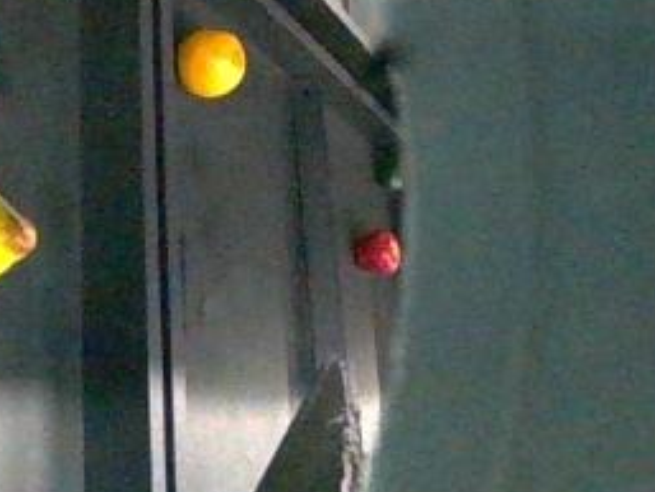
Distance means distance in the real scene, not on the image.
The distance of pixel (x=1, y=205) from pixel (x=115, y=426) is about 25.3 cm.
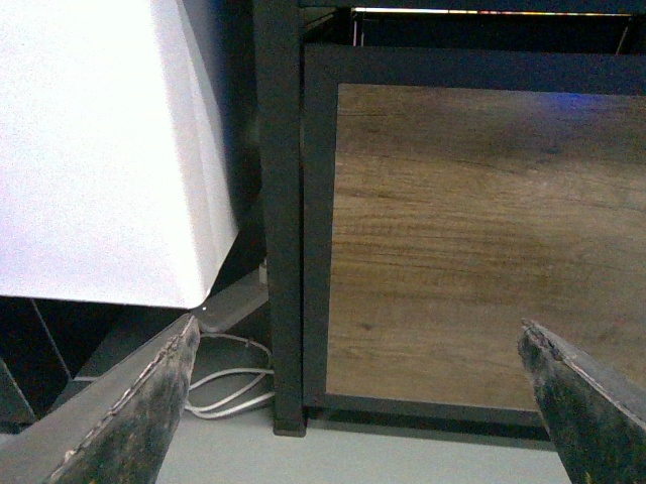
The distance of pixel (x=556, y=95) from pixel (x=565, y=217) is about 11.8 cm.
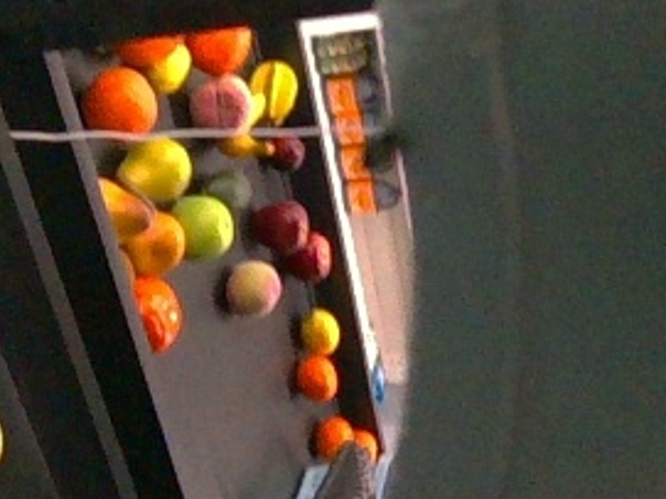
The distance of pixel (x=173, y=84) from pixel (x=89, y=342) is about 36.1 cm.
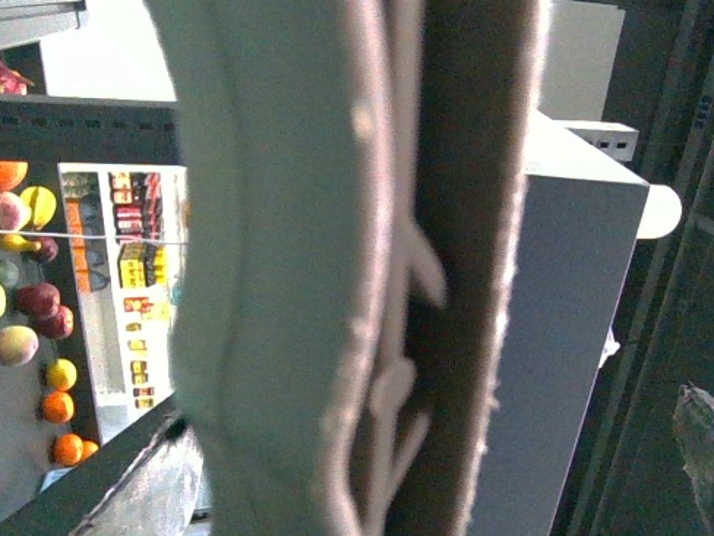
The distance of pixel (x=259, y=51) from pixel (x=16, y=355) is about 134.5 cm.
